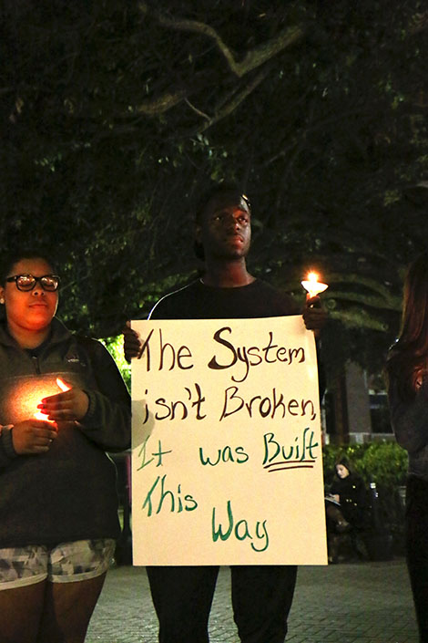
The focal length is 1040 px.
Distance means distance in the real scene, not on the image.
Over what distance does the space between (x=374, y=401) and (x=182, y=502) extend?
1831 inches

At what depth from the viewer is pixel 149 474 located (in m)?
4.21

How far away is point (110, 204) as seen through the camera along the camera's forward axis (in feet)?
45.5

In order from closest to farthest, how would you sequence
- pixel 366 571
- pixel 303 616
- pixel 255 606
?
pixel 255 606 → pixel 303 616 → pixel 366 571

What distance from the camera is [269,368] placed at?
429 centimetres

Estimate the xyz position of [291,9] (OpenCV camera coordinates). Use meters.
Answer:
(0.89, -3.58, 11.91)

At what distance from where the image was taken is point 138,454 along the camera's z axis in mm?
4199

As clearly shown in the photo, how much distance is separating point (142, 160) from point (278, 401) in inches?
378

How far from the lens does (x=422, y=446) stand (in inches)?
149

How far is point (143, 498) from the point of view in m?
4.21

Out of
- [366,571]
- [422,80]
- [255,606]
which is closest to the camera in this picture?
[255,606]

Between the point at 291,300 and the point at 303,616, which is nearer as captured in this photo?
the point at 291,300

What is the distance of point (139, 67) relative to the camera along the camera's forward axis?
1181 cm

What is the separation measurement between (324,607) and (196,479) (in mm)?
4858

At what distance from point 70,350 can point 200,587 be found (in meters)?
1.13

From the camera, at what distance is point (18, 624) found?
3.49 metres

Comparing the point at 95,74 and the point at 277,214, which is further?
the point at 277,214

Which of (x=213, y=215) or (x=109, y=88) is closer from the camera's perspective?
(x=213, y=215)

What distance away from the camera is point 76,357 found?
12.4 feet

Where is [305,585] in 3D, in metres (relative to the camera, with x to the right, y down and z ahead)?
(0.89, 2.55, 10.05)

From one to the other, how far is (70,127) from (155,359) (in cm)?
825

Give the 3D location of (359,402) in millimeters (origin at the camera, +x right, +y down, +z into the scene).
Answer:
(6704, 3741, 47875)

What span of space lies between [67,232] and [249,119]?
296 centimetres
